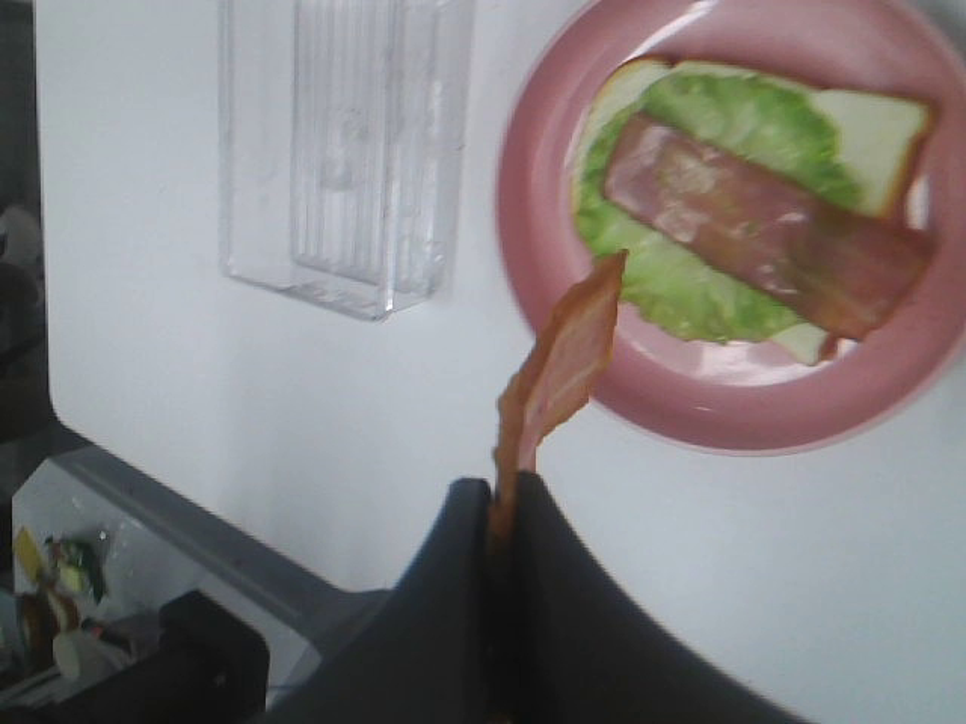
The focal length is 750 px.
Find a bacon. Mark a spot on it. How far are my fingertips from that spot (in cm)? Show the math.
Where the fingertips would meet: at (483, 529), depth ≈ 12.0 cm
Bacon: at (836, 264), depth ≈ 28.6 cm
Ahead = object depth − fingertip depth = 28.6 − 12.0 = 16.6 cm
Right of the fingertips ≈ 13.3 cm
Down from the fingertips ≈ -5.7 cm
Straight-line distance = √(ahead² + right² + down²) = √(16.6² + 13.3² + (-5.7)²) = 22.0 cm
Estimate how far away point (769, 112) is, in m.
0.294
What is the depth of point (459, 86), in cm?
40.5
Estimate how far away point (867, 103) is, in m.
0.280
